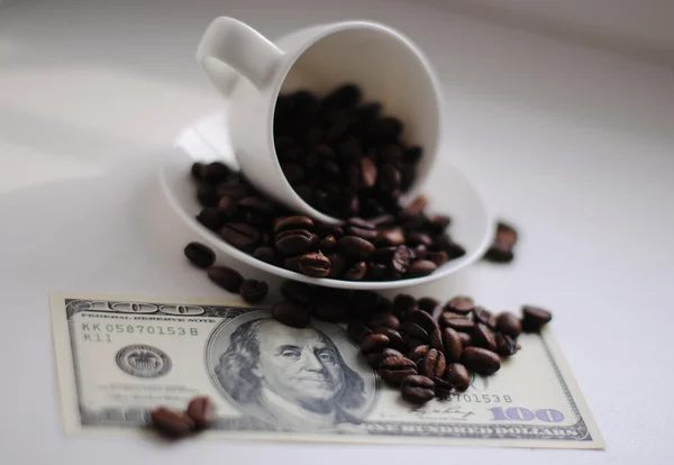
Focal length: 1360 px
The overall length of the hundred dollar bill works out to 158 millimetres.
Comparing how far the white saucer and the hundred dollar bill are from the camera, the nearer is the hundred dollar bill.
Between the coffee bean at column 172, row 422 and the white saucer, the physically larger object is the white saucer.
